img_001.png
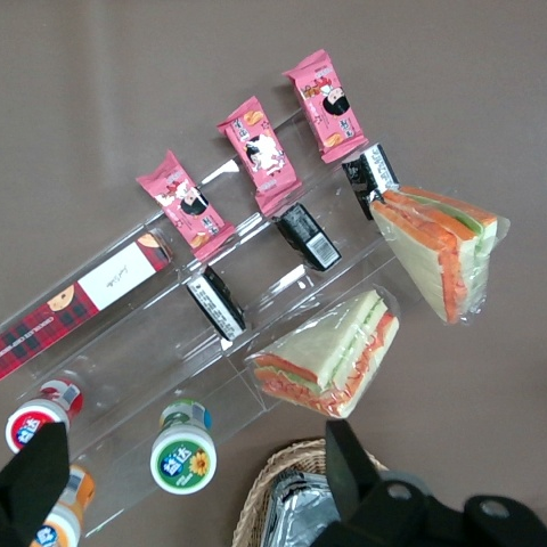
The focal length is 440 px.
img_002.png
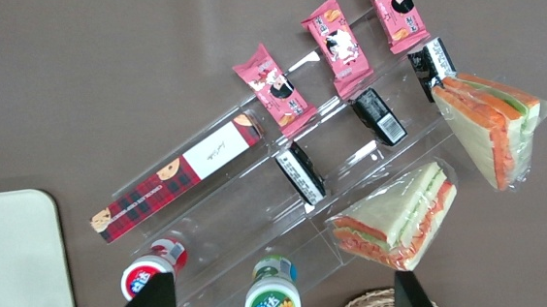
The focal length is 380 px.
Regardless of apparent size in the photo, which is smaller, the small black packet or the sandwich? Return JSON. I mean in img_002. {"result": "small black packet"}
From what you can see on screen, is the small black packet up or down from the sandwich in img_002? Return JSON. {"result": "up"}
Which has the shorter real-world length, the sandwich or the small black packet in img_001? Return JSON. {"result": "small black packet"}
